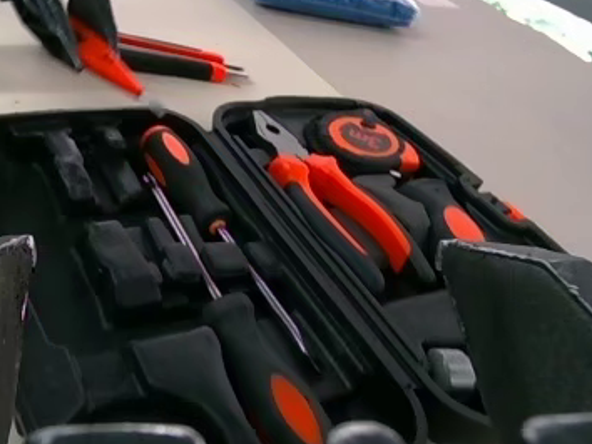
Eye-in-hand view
1. What's the depth of the surface at (343, 154) in this frame? Use centimeters. Digits only.
40.0
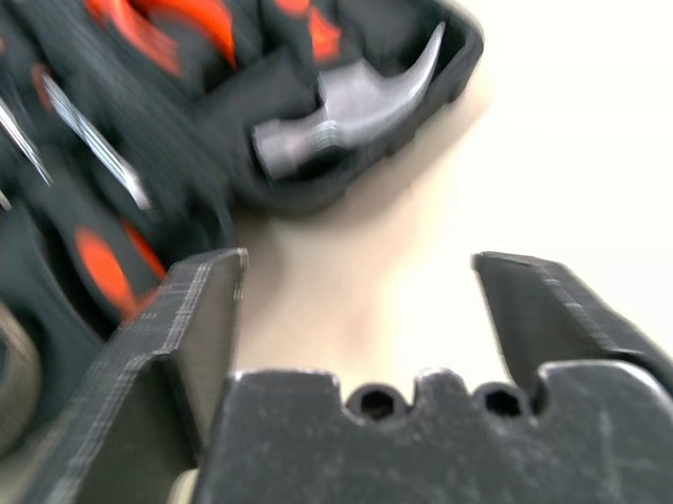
2. What's the depth of the surface at (588, 300) in this frame? Use centimeters. Digits only.
6.7
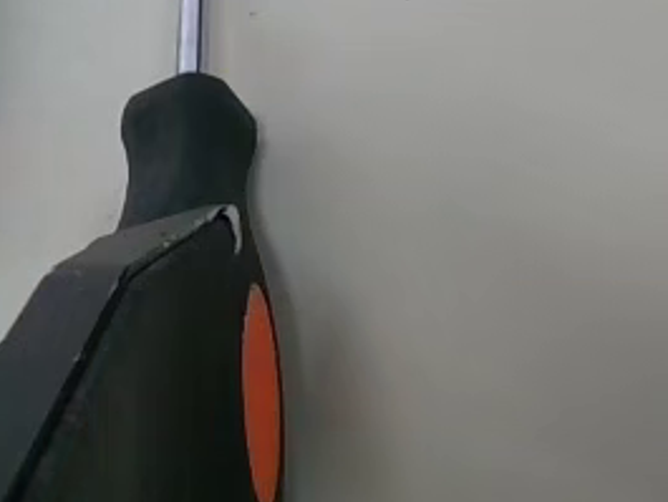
3. What's the depth of the surface at (568, 412) in this frame? Use centimeters. Digits only.
10.4
